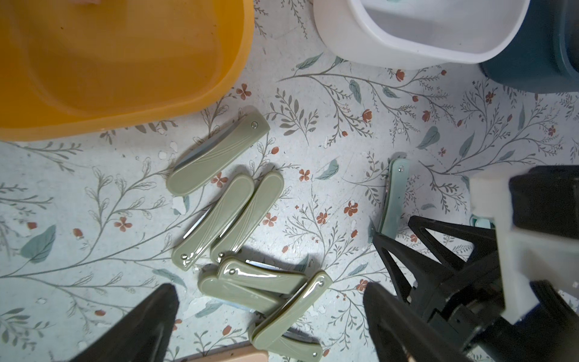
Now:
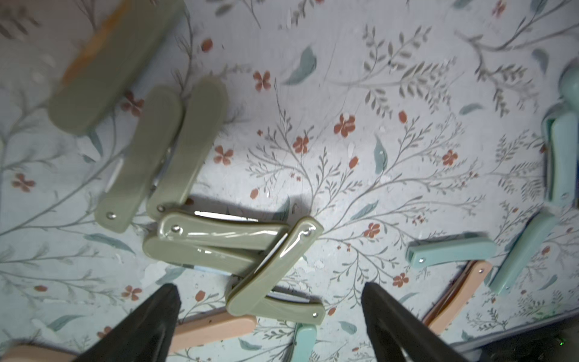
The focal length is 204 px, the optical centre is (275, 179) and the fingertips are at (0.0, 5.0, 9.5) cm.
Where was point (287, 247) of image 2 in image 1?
[306, 293]
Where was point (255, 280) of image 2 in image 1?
[279, 318]
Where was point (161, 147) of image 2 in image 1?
[235, 212]
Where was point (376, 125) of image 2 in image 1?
[370, 210]
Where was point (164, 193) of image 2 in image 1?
[227, 244]
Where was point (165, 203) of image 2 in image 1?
[226, 251]
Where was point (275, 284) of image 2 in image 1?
[292, 324]
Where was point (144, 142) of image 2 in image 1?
[223, 207]
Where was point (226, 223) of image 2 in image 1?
[266, 271]
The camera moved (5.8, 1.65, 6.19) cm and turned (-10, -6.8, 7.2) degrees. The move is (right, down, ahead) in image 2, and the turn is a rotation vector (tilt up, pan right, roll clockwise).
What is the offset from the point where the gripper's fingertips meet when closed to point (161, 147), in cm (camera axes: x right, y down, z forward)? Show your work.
In image 1: (235, 212)
Lens distortion: small
Without the rotation = (235, 212) rotated by (10, 6.8, -7.2) degrees = (262, 179)
Shift in x = 262 - 161 = 101 px
Pixels from centre = 262 - 275 = -13 px
Depth = (focal length * move right - pixels from centre * move ahead) / shift = (204 * 5.8 - (-13) * 6.19) / 101 = (1183.2 - (-80.47)) / 101 = 1263.67 / 101 = 12.5 cm
Right of the camera = (x - centre x) * depth / focal length = (161 - 275) * 12.5 / 204 = -7.0 cm
Down from the camera = (y - centre y) * depth / focal length = (147 - 179) * 12.5 / 204 = -2.0 cm
Offset = (right, down, depth) - fingertips = (-7.0, -2.0, 12.5) - (0.0, 5.0, 9.5) = (-7.0, -7.0, 3.0) cm
Between the fingers? no
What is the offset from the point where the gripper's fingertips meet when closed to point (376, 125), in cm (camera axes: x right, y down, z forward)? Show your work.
In image 1: (370, 210)
Lens distortion: small, but non-square pixels can throw off triangulation
Depth by eye: about 15.3 cm
Right of the camera: about 7.6 cm
Down from the camera: about -3.8 cm
Offset = (right, down, depth) - fingertips = (7.6, -3.8, 15.3) - (0.0, 5.0, 9.5) = (7.6, -8.8, 5.8) cm
Between the fingers? no
